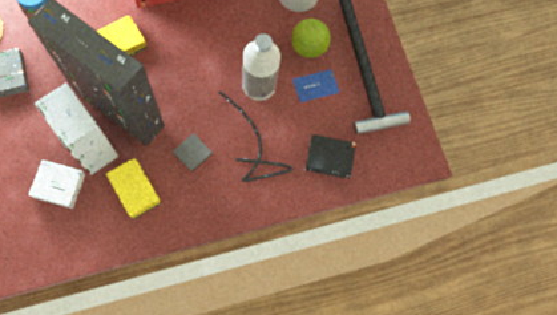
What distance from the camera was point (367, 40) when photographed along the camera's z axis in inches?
48.11

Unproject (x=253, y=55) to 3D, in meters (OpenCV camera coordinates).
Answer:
(-0.046, -0.183, 1.022)

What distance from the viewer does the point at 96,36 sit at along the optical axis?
2.893ft

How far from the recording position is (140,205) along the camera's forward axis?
105.0cm

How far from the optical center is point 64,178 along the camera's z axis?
3.480 feet

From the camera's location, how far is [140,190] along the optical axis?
1.058 meters

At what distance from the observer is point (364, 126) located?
1137mm

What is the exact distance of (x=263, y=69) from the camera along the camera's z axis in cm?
103.6

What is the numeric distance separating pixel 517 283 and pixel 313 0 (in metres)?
1.115

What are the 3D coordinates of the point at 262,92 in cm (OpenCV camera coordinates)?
(-3.3, -12.8, 112.6)

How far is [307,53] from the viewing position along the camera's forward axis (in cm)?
115.6

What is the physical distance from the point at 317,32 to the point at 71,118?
50.0cm

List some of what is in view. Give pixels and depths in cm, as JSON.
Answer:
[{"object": "tile", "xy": [192, 152], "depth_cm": 111.4}]
